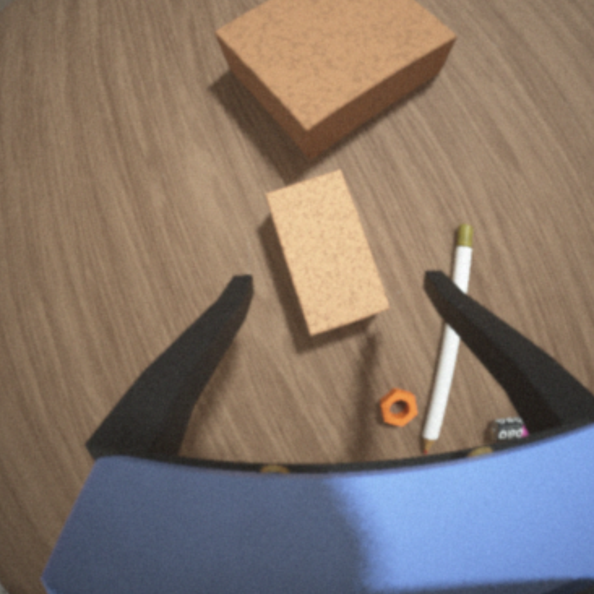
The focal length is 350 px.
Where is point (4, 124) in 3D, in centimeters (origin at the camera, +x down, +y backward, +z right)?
(-15.4, -23.2, -29.4)

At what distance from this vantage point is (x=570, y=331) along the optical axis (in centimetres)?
19.1

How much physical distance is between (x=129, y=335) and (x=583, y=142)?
0.362 m

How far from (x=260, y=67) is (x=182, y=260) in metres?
0.125

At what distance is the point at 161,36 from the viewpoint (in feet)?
0.711

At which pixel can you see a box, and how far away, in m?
(327, 252), 0.175 m

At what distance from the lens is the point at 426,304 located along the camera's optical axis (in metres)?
0.200

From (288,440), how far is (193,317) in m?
0.095

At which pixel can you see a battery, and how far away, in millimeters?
[507,429], 182 millimeters

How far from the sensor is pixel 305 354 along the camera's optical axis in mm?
207

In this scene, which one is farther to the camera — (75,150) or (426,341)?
(75,150)

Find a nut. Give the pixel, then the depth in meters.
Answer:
(404, 413), 0.197 meters

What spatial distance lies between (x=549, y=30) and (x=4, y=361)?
56.0 centimetres

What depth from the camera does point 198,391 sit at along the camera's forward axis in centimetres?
9.4

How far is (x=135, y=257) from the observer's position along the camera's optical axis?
0.709 feet

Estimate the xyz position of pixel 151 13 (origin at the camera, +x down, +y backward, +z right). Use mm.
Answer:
(-241, -218, -134)

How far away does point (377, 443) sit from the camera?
20.3 cm

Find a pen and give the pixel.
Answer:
[448,343]

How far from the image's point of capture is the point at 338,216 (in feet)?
0.573
